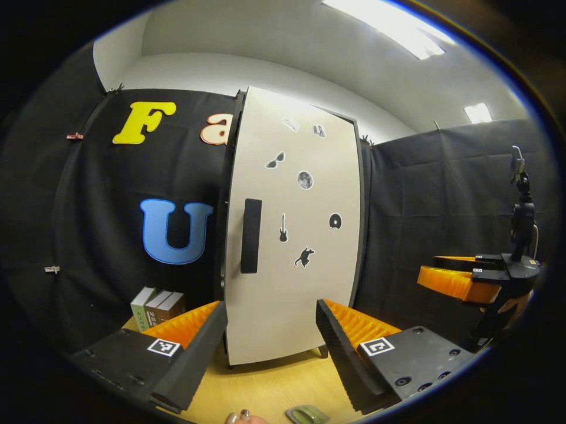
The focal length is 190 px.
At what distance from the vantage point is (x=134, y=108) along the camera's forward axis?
58.8 cm

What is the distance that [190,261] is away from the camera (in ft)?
2.404

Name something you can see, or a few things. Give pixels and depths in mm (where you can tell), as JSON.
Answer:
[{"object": "light wooden desk", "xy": [272, 383]}, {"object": "tall white cabinet", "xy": [295, 235], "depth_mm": 396}]

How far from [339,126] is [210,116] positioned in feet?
2.247

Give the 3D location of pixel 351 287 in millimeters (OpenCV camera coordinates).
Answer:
(200, 243, 474)

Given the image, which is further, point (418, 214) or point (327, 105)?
point (327, 105)

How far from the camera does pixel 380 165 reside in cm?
121.2

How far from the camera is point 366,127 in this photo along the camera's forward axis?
4.417ft

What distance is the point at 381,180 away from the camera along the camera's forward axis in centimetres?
118.9

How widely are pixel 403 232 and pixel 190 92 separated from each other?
5.116 ft

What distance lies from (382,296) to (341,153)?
107.0 cm

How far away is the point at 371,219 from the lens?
3.976 feet

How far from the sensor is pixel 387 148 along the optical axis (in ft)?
3.841

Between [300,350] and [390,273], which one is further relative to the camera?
[390,273]

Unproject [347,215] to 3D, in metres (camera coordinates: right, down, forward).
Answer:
(0.170, 0.009, 0.474)

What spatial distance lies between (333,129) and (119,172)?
86.6 centimetres

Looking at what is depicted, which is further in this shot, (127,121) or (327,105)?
(327,105)

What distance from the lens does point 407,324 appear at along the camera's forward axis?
74.2 cm
